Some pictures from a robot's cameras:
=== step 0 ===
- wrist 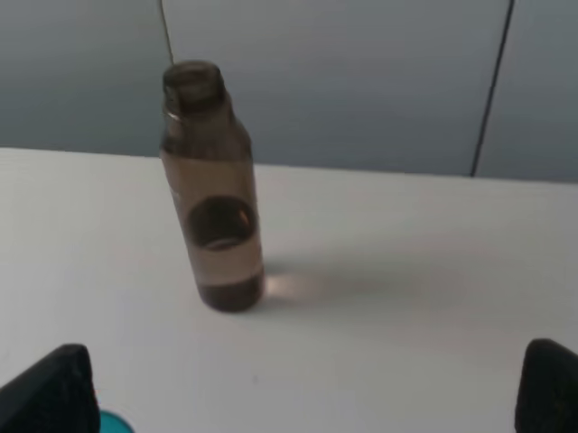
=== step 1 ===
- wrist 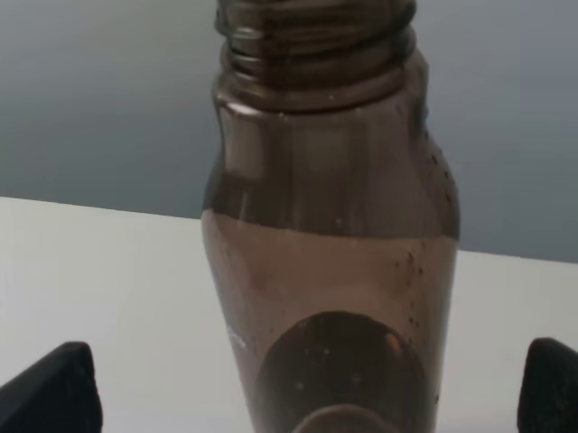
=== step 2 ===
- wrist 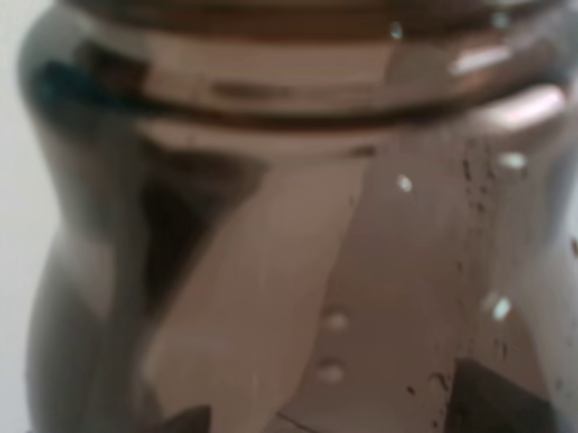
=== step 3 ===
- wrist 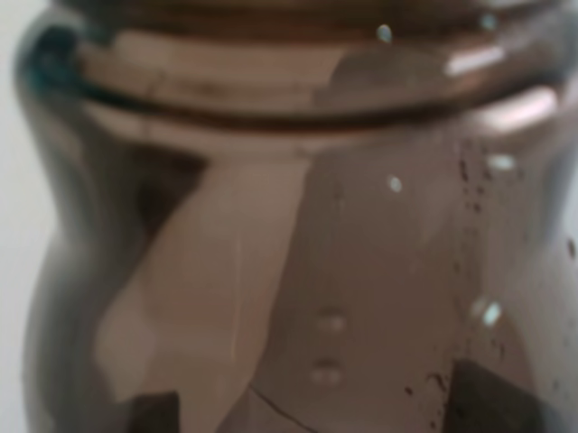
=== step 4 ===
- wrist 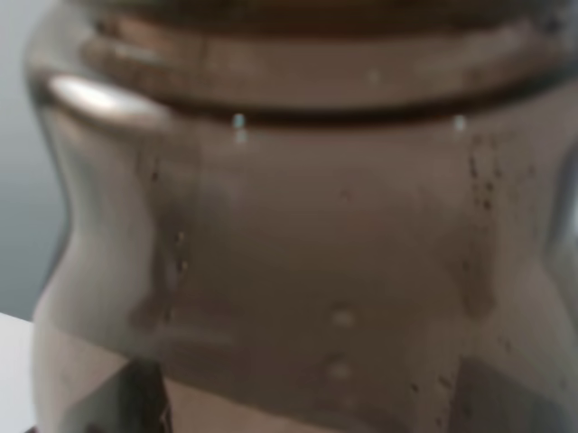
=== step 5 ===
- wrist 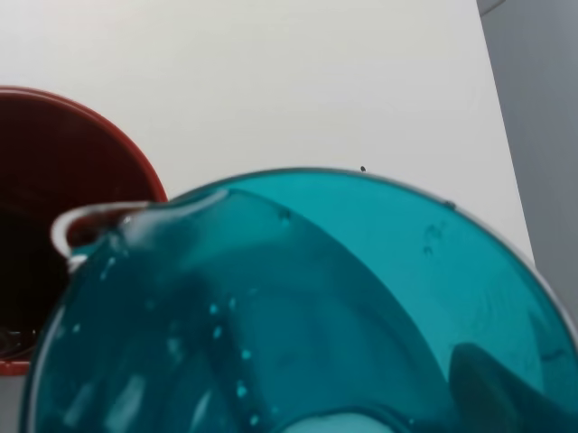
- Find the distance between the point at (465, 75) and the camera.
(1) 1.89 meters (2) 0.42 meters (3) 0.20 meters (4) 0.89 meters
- 2
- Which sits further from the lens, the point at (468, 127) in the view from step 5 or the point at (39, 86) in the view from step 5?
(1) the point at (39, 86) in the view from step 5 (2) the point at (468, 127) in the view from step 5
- 2
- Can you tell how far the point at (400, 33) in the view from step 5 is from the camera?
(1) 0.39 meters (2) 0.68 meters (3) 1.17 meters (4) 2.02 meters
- 1
